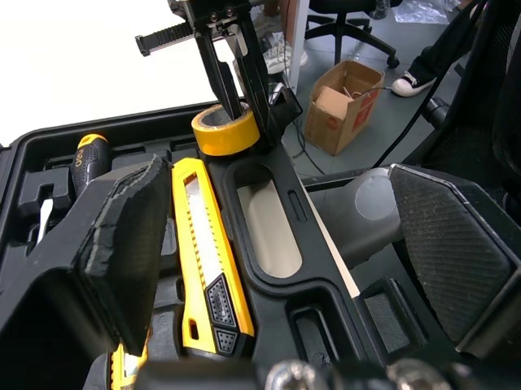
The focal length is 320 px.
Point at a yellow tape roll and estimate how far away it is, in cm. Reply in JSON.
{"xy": [225, 132], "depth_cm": 21.5}
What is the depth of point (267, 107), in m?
0.216
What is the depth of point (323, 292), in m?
0.175
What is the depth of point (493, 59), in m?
0.438
